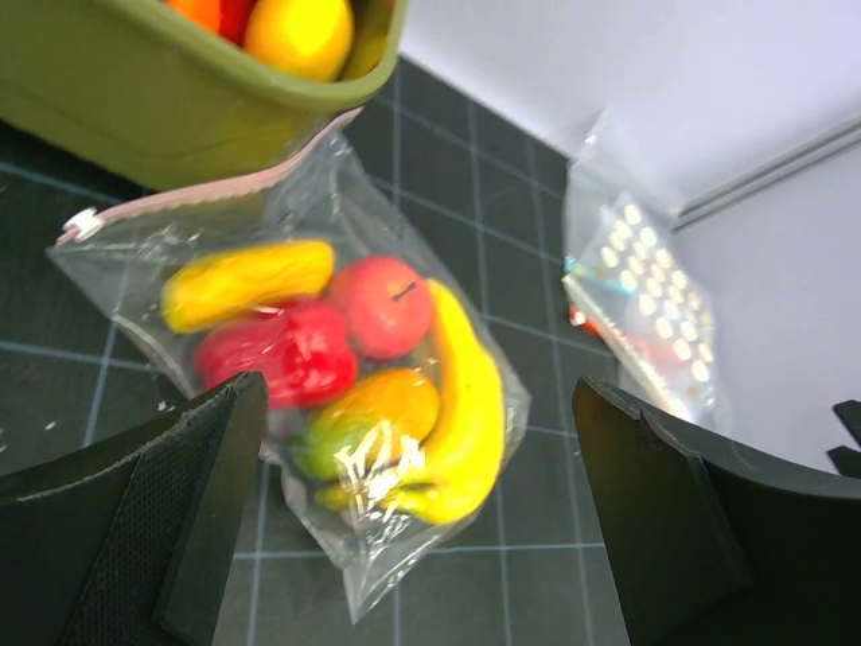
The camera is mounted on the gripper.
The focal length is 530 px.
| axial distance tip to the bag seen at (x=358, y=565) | 0.010 meters |
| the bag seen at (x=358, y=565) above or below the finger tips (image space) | below |
